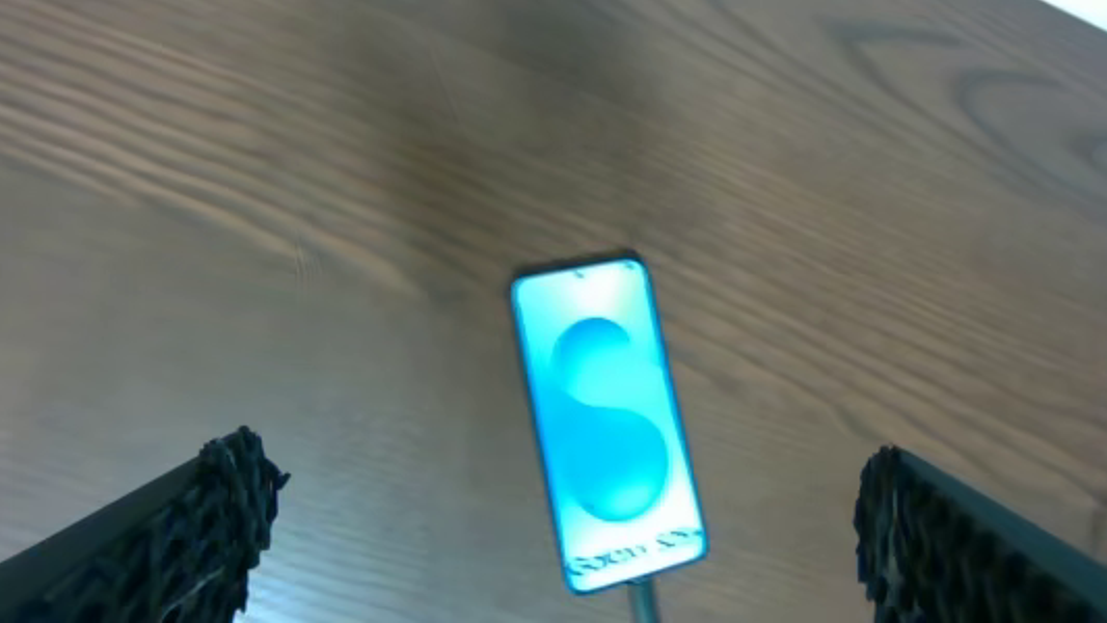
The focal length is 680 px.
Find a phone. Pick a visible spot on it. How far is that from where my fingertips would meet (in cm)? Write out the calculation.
Where the fingertips would meet: at (559, 488), depth ≈ 9.5 cm
Phone: at (628, 518), depth ≈ 33.1 cm
Ahead = object depth − fingertip depth = 33.1 − 9.5 = 23.6 cm
Right of the fingertips ≈ 3.1 cm
Down from the fingertips ≈ 9.8 cm
Total distance = √(ahead² + right² + down²) = √(23.6² + 3.1² + 9.8²) = 25.7 cm
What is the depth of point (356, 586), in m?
0.304
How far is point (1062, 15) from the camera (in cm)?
49.8
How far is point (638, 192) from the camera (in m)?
0.379
